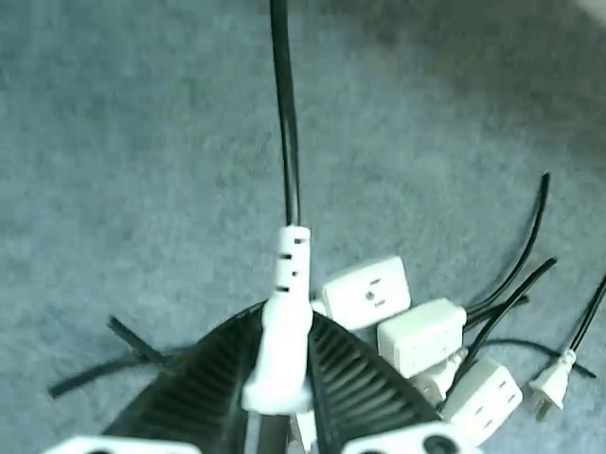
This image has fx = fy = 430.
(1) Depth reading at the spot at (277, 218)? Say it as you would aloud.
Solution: twenty-two centimetres
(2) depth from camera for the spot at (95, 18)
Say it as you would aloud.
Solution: nineteen centimetres
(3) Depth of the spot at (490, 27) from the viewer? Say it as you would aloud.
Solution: twenty-seven centimetres
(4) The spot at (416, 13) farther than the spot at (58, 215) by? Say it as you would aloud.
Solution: six centimetres
